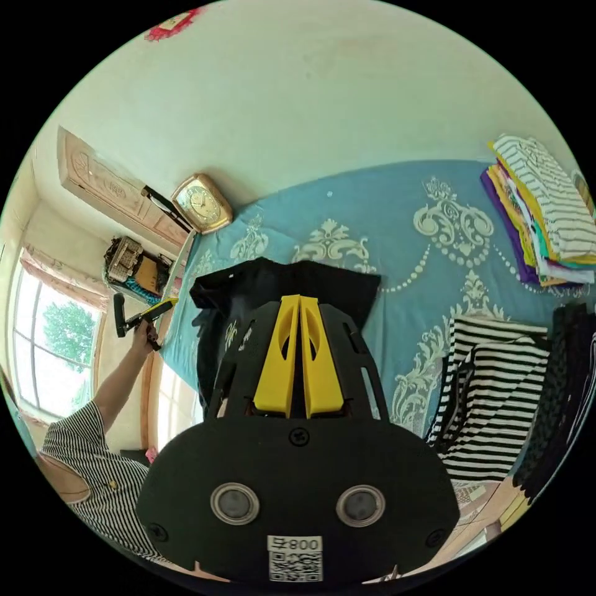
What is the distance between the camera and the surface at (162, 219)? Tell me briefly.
The camera sees the surface at (162, 219) at a depth of 131.8 centimeters.
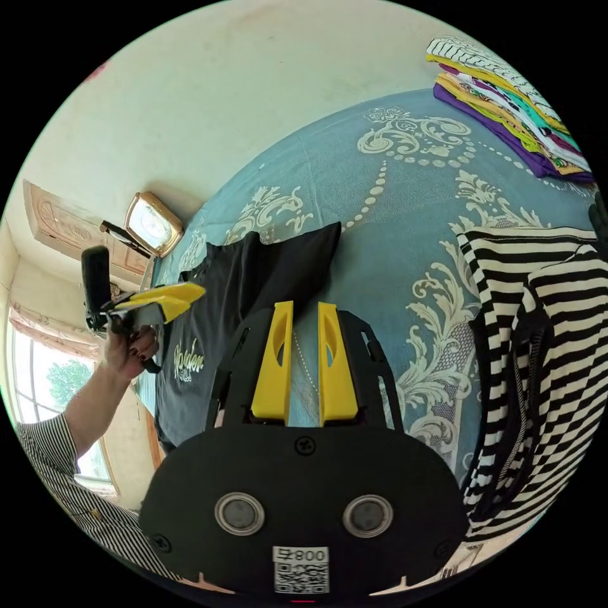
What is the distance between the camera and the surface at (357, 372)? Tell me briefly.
The camera sees the surface at (357, 372) at a depth of 7.4 centimeters.
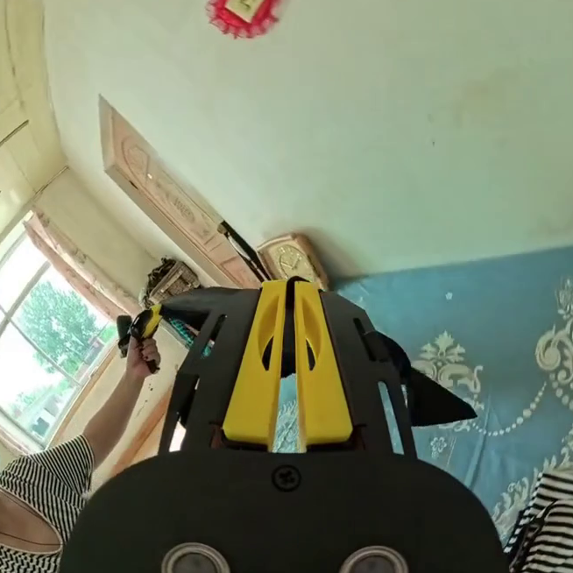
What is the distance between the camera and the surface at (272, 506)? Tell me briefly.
The camera sees the surface at (272, 506) at a depth of 3.9 centimeters.
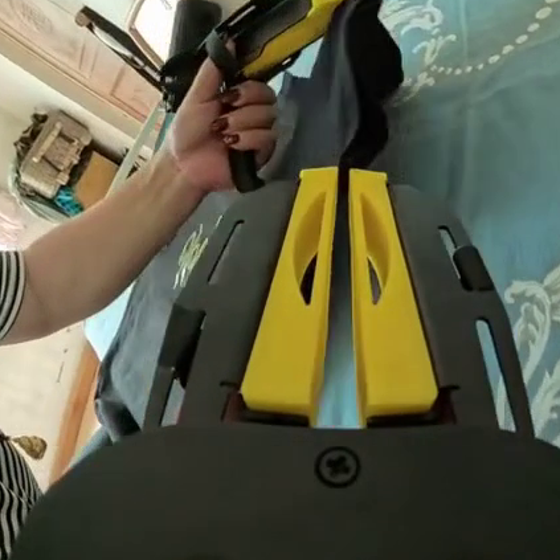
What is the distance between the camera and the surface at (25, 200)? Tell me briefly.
The camera sees the surface at (25, 200) at a depth of 242.3 centimeters.
